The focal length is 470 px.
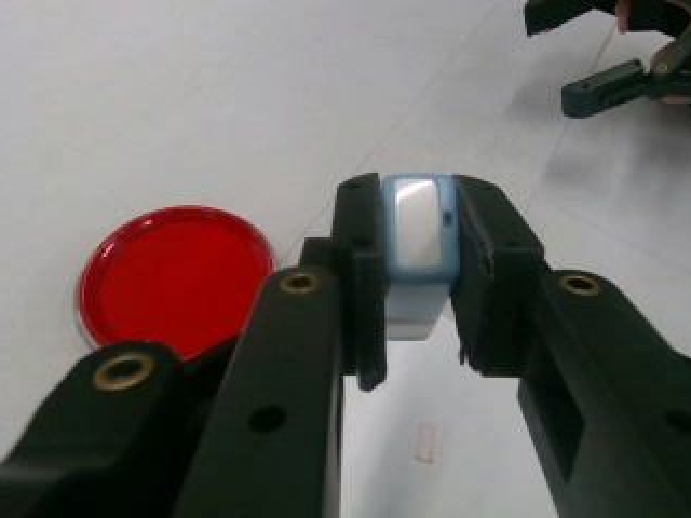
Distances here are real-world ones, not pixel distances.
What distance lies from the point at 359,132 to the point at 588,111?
4.99 inches

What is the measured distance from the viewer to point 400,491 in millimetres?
172

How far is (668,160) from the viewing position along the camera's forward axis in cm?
28.9

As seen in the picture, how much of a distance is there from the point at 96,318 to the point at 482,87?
0.872 ft

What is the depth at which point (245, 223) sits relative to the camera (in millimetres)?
213

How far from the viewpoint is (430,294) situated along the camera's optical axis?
0.105m

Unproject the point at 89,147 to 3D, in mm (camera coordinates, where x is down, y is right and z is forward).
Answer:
(-57, -131, 250)

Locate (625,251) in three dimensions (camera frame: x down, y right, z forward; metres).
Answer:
(-0.004, 0.153, 0.244)

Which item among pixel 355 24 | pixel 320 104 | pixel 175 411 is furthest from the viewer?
pixel 355 24

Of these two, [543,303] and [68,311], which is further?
[68,311]

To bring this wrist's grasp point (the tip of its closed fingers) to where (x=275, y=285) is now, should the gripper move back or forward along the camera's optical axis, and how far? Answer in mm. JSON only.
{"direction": "back", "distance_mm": 28}

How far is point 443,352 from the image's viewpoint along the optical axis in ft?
0.667

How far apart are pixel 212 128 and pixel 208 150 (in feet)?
0.057

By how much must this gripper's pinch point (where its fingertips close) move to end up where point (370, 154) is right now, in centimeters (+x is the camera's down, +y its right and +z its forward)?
(-5.5, 0.1, 15.9)

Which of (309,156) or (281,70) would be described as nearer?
(309,156)

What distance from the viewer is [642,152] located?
291mm

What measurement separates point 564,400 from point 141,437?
0.206 ft

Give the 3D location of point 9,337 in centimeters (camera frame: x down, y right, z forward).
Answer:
(3.1, -13.1, 19.3)

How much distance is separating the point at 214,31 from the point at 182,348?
0.228 metres

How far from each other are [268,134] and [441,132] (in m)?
0.103

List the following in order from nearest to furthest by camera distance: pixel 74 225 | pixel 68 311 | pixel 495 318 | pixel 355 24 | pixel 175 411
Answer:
pixel 175 411
pixel 495 318
pixel 68 311
pixel 74 225
pixel 355 24

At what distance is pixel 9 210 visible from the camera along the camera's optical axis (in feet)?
0.741

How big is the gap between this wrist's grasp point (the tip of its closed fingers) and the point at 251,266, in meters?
0.111

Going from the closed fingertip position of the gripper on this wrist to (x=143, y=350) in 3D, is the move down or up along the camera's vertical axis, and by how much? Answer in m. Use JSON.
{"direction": "down", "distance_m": 0.017}

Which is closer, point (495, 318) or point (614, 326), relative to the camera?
point (614, 326)

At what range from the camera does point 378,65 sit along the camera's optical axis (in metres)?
0.313

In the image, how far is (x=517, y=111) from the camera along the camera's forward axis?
301 millimetres
